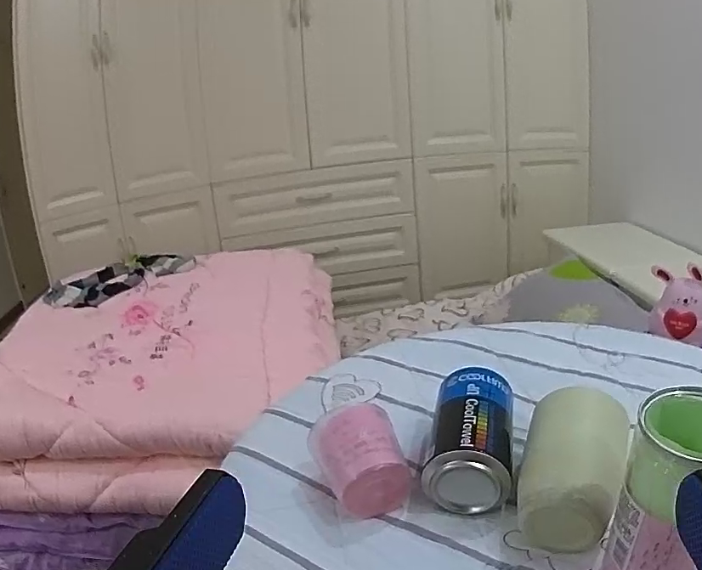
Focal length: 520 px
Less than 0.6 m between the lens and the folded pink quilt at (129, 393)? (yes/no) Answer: no
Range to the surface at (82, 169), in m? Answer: 1.852 m
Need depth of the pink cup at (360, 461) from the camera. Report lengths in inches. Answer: 13.7 in
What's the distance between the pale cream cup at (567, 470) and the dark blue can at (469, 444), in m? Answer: 0.069 m
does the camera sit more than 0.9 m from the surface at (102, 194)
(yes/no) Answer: yes
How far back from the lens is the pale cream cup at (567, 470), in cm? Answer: 29.2 cm
